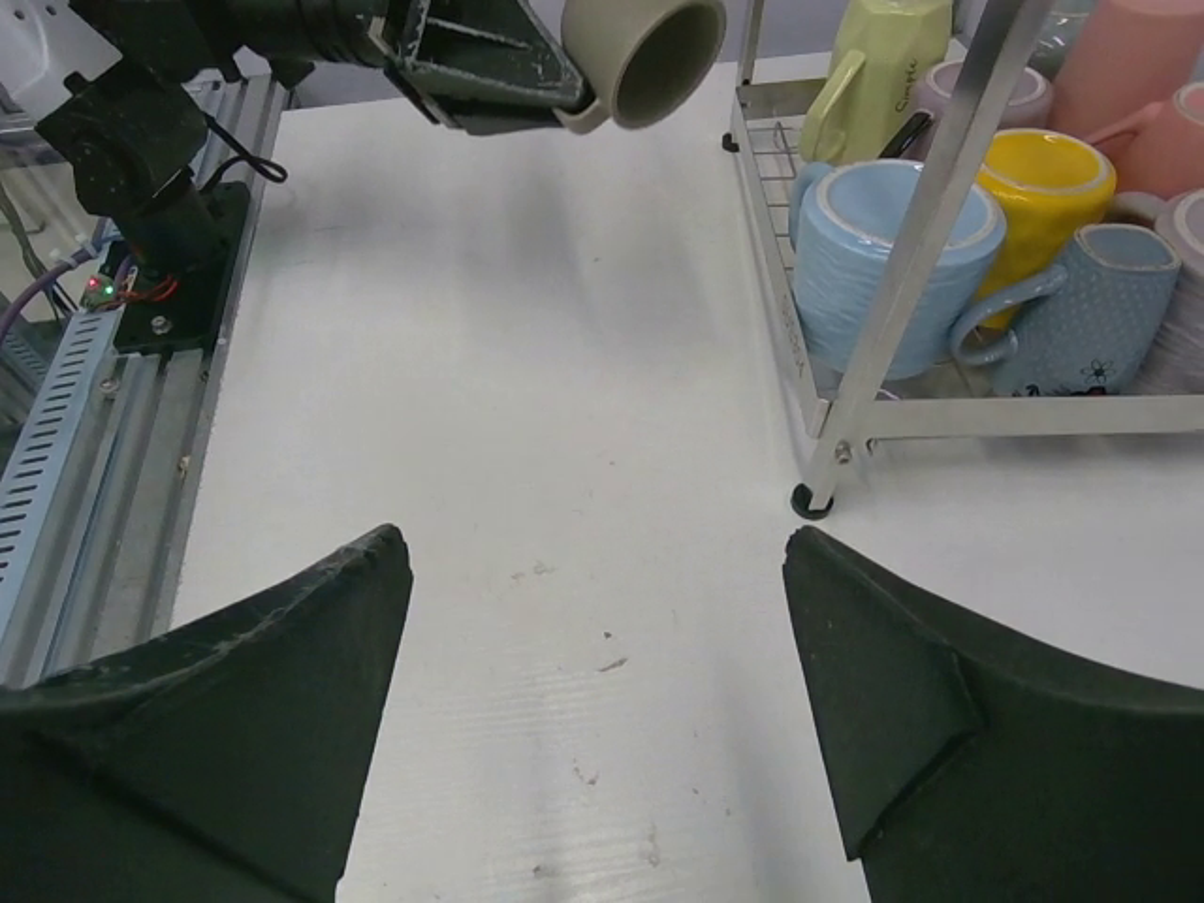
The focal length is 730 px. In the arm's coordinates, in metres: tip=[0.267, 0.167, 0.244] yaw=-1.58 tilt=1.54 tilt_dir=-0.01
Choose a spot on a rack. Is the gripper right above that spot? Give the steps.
Rack: at (855, 409)
Where the gripper would land: (616, 804)
Offset right in the image ≈ 0.118 m
Offset up in the image ≈ 0.154 m
Image right, in the arm's axes = (cos(yaw), sin(yaw)) = (cos(-1.58), sin(-1.58)) = (-0.009, -1.000)
Image up, in the arm's axes = (-sin(yaw), cos(yaw)) = (1.000, -0.009)
Move = offset right * image right + offset up * image up = 0.118 * (-0.009, -1.000) + 0.154 * (1.000, -0.009) = (0.153, -0.119) m
Goal = tip + move = (0.267, 0.167) + (0.153, -0.119) = (0.420, 0.048) m
Length of the move = sqrt(0.153^2 + (-0.119)^2) = 0.194 m
Lined up (within 0.02 m)? 0.194 >= 0.02, so no
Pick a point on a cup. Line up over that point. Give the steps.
Cup: at (1080, 337)
Where the gripper would land: (616, 804)
Offset right in the image ≈ 0.232 m
Offset up in the image ≈ 0.186 m
Image right, in the arm's axes = (cos(yaw), sin(yaw)) = (cos(-1.58), sin(-1.58)) = (-0.009, -1.000)
Image up, in the arm's axes = (-sin(yaw), cos(yaw)) = (1.000, -0.009)
Move = offset right * image right + offset up * image up = 0.232 * (-0.009, -1.000) + 0.186 * (1.000, -0.009) = (0.184, -0.234) m
Goal = tip + move = (0.267, 0.167) + (0.184, -0.234) = (0.451, -0.067) m
Length of the move = sqrt(0.184^2 + (-0.234)^2) = 0.298 m
Lined up to begin with (within 0.02 m)? 0.298 >= 0.02, so no
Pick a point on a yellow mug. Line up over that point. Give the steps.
Yellow mug: at (1050, 183)
Where the gripper would land: (616, 804)
Offset right in the image ≈ 0.238 m
Offset up in the image ≈ 0.276 m
Image right, in the arm's axes = (cos(yaw), sin(yaw)) = (cos(-1.58), sin(-1.58)) = (-0.009, -1.000)
Image up, in the arm's axes = (-sin(yaw), cos(yaw)) = (1.000, -0.009)
Move = offset right * image right + offset up * image up = 0.238 * (-0.009, -1.000) + 0.276 * (1.000, -0.009) = (0.274, -0.240) m
Goal = tip + move = (0.267, 0.167) + (0.274, -0.240) = (0.541, -0.073) m
Length of the move = sqrt(0.274^2 + (-0.240)^2) = 0.364 m
Lined up to begin with (within 0.02 m)? 0.364 >= 0.02, so no
